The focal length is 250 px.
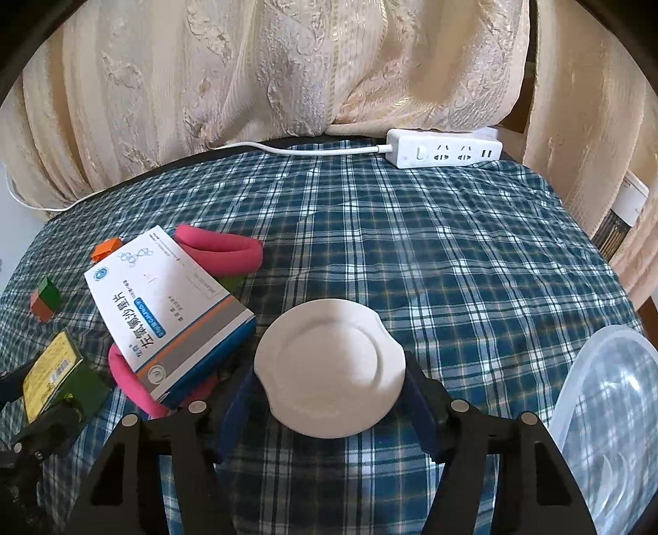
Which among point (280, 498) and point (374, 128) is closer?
point (280, 498)

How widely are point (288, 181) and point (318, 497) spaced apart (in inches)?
10.81

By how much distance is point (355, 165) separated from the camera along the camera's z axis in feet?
0.911

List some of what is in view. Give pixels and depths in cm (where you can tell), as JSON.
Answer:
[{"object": "clear plastic container", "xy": [609, 416]}, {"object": "white round lid", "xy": [331, 368], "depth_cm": 10.5}]

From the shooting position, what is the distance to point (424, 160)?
0.267 meters

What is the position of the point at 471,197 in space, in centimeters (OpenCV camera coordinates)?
(15.1, -9.9, 22.8)

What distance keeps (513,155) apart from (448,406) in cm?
48.3

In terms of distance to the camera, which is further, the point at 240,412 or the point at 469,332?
the point at 469,332

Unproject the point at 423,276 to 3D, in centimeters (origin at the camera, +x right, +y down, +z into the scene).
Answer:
(6.2, -0.9, 16.2)

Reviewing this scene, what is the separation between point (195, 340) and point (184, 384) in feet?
0.067

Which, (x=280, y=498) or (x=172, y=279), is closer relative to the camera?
(x=280, y=498)

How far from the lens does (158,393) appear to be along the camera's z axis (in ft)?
0.261

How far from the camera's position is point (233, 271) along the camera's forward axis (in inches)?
5.73

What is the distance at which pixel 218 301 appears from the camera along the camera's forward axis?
0.375ft

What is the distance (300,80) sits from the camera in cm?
22.6

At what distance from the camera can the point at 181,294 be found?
111 mm

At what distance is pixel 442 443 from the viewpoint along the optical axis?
0.208 ft

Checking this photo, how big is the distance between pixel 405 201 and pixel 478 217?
0.241 ft
